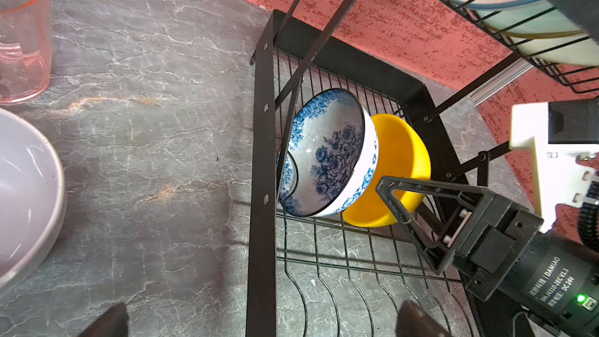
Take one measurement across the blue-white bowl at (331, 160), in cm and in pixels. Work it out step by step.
Physical span ≈ 10.9 cm
Edge pixels: (319, 216), (346, 90)
Span in pixels = sqrt((346 - 319)^2 + (216 - 90)^2) = 129 px
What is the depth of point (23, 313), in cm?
17.4
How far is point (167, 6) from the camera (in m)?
0.372
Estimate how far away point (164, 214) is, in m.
0.240
